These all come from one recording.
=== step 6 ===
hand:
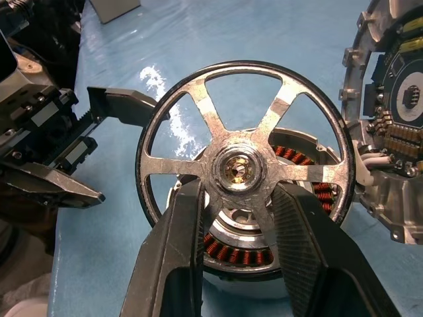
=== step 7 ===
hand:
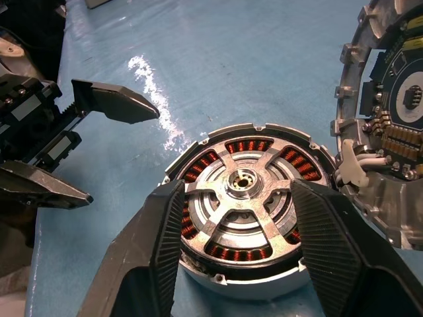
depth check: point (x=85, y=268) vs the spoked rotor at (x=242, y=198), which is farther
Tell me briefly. Point (x=85, y=268) sits farther back.
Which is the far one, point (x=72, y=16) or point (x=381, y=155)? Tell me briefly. I'd go with point (x=72, y=16).
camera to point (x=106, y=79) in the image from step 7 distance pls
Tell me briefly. Roughly 34.9 cm.
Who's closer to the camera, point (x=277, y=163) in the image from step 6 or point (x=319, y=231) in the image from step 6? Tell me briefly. The closer one is point (x=319, y=231) in the image from step 6.
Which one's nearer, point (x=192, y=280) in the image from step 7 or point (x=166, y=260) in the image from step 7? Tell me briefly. Closer: point (x=166, y=260) in the image from step 7
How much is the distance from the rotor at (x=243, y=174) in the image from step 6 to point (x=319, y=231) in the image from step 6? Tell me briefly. Somewhere around 3.6 cm.
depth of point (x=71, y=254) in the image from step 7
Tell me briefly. It's 17.0 cm away.
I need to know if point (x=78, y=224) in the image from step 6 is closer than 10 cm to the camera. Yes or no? No
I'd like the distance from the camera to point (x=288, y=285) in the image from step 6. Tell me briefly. Roughly 7.7 cm.
